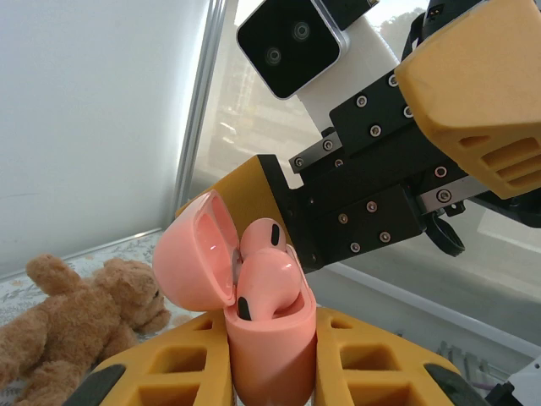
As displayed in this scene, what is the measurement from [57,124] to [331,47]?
630 mm

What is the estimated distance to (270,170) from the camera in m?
0.162

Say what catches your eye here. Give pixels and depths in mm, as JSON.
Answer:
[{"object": "salmon-pink charging case", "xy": [270, 346], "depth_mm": 68}]

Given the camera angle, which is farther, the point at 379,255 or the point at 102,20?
the point at 379,255

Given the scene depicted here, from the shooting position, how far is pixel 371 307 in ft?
2.649

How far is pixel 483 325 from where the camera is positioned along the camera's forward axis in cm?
70.2

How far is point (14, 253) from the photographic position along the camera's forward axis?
0.629 m

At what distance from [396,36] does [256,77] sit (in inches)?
13.29

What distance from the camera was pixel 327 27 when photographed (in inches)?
5.67

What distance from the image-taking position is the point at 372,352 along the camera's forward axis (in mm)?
70

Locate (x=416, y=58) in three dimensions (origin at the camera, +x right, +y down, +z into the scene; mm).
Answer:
(29, -28, 64)

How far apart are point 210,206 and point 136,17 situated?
0.734 metres

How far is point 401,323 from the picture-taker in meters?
0.782

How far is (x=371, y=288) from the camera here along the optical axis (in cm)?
80.0

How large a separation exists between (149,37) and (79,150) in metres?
0.284

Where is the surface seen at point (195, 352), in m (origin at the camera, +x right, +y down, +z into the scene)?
(-0.015, 0.032, 0.071)

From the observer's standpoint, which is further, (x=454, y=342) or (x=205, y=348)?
(x=454, y=342)

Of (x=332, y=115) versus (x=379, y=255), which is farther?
(x=379, y=255)
